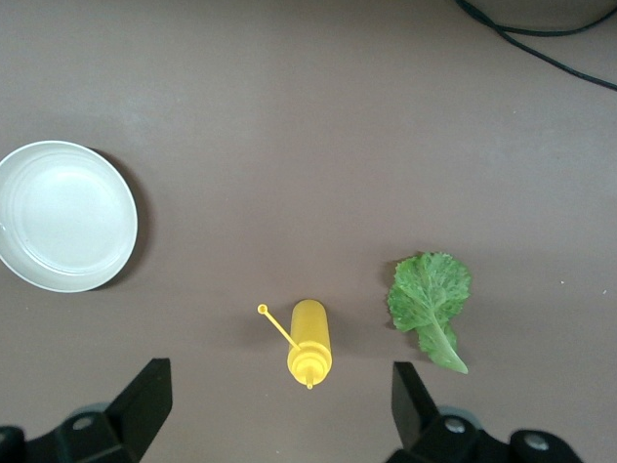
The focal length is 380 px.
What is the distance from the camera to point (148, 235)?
1.698 ft

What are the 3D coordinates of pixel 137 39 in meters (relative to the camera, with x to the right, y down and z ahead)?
(-0.218, -0.245, 0.478)

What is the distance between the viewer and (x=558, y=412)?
56.3 centimetres

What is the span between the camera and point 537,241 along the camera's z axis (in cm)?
52.2

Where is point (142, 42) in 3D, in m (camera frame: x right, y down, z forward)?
(-0.212, -0.241, 0.479)

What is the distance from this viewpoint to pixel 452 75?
0.487 m

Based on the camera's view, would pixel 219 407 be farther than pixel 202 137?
Yes

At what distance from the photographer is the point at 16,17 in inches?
18.64

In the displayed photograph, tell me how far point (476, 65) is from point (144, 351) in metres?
0.601

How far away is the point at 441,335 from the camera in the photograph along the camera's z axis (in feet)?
1.674

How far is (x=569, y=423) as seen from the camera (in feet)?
1.857

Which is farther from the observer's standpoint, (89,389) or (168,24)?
(89,389)

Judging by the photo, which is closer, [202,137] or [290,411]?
[202,137]

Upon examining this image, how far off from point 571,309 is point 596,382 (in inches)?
4.89

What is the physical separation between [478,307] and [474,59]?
337 mm

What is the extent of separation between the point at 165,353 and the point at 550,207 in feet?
1.902

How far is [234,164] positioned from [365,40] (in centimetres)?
23.2

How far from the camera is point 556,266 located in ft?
1.732

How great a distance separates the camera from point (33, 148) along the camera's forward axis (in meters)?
0.480

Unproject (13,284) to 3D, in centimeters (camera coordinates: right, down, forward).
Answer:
(-41.5, 7.5, 52.7)

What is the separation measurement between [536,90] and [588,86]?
0.068 m
